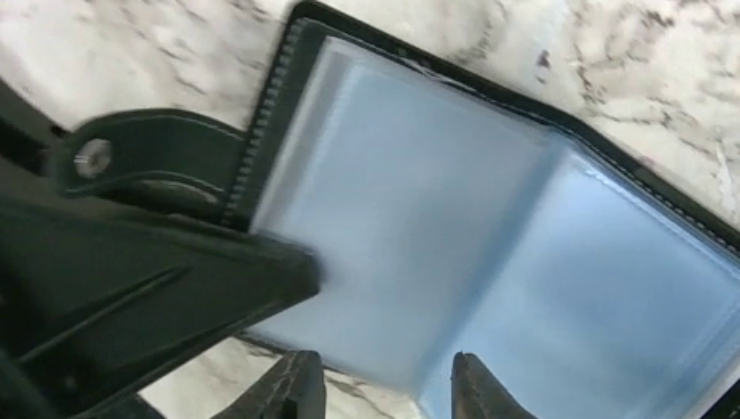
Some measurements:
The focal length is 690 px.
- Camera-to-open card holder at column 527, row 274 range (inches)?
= 7.3
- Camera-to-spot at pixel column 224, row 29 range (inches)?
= 10.3
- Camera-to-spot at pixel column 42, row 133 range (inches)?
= 7.8
